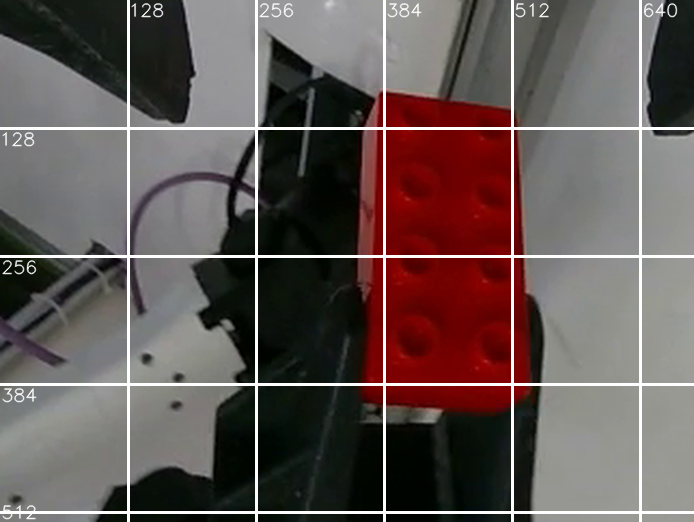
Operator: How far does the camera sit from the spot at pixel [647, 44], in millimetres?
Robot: 416 millimetres
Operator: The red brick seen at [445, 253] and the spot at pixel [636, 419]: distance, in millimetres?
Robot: 467 millimetres
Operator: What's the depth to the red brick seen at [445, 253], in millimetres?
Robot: 171 millimetres
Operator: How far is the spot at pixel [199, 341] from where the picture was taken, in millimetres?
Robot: 501 millimetres
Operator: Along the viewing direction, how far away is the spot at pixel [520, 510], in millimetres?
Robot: 187 millimetres
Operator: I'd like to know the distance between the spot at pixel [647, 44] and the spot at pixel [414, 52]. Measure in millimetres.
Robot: 140 millimetres
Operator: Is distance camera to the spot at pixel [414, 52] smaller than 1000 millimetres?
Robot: Yes
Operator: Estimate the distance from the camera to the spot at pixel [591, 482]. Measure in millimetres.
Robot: 659 millimetres
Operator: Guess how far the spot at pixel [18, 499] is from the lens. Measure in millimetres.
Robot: 504 millimetres
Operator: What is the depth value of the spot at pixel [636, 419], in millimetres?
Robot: 587 millimetres
